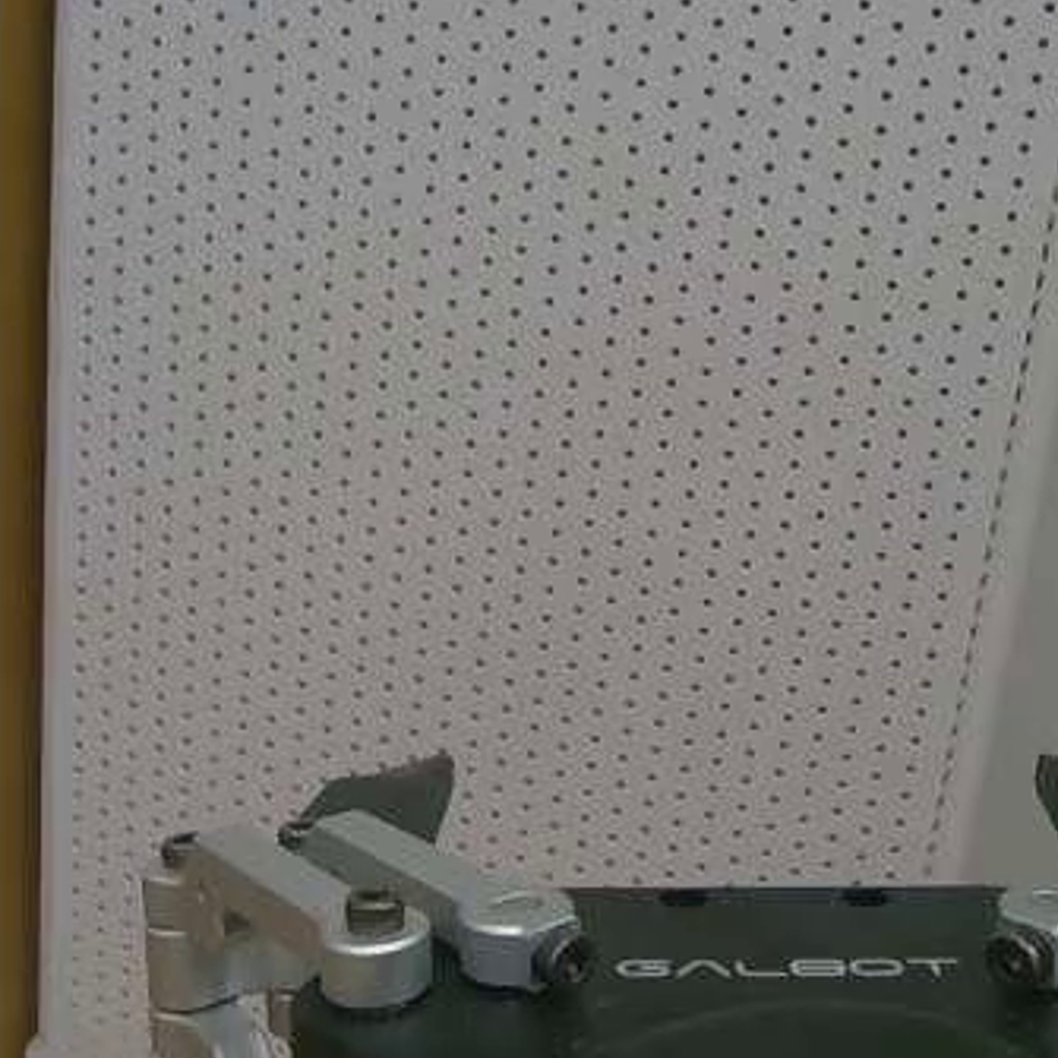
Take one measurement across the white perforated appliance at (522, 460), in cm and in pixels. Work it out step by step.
Physical span ~ 53.5 cm
Opposite edges: (53, 448), (1038, 475)
Span in the image = sqrt((1038 - 53)**2 + (475 - 448)**2) = 985 px
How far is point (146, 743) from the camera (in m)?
0.728
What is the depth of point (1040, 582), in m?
1.109
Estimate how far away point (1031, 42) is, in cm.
57.5
